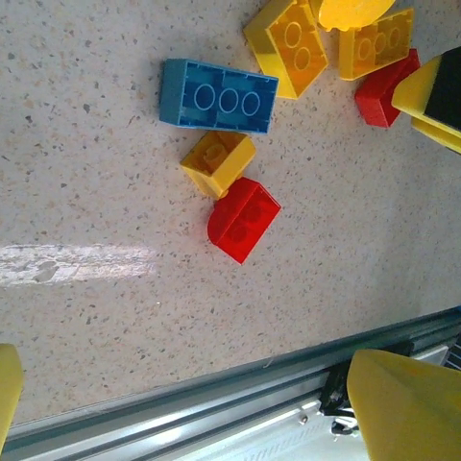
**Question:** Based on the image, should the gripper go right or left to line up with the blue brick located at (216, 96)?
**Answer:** Right.

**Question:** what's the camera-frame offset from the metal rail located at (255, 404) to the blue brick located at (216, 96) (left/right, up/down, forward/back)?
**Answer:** 5.9 cm left, 24.9 cm up, 18.6 cm back.

